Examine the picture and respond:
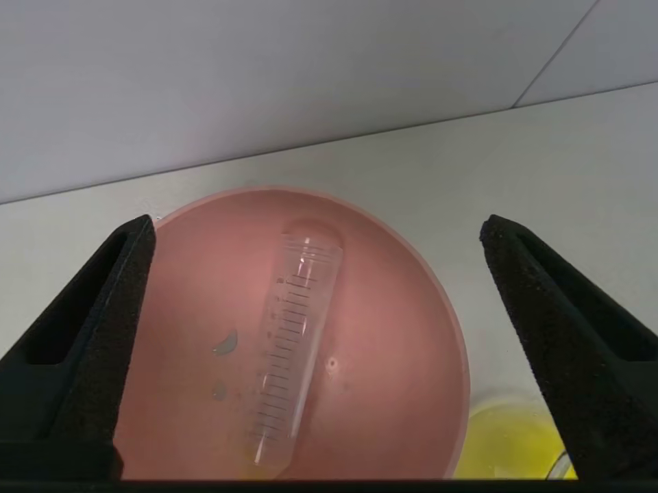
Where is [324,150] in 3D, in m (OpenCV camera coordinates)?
(-0.004, -0.064, 0.296)

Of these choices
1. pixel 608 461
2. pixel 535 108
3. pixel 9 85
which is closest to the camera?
pixel 608 461

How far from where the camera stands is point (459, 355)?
0.589ft

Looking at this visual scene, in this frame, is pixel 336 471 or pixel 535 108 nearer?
pixel 336 471

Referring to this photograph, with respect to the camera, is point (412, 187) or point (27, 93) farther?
point (412, 187)

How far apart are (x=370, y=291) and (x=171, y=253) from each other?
3.75 inches

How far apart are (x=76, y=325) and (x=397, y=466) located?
0.485 feet

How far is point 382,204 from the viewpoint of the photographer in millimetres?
288

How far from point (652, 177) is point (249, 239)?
0.958ft

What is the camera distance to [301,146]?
29.7 centimetres

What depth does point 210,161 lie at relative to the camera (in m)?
0.28

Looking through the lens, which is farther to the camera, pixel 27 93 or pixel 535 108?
pixel 535 108

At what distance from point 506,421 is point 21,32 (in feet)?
0.95

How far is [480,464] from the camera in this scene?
0.780 ft

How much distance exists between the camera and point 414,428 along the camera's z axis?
0.616ft

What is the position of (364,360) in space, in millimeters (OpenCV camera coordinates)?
(17, 57, 226)

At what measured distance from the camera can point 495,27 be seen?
246 millimetres

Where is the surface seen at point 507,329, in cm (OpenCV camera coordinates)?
(10.4, 4.9, 27.1)

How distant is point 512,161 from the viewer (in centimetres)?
31.8

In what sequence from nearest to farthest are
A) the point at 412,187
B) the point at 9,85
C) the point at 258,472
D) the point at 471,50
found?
the point at 9,85 < the point at 258,472 < the point at 471,50 < the point at 412,187

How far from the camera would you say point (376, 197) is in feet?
0.95

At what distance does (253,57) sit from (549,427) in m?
0.25

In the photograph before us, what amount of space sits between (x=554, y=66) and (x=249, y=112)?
0.673ft
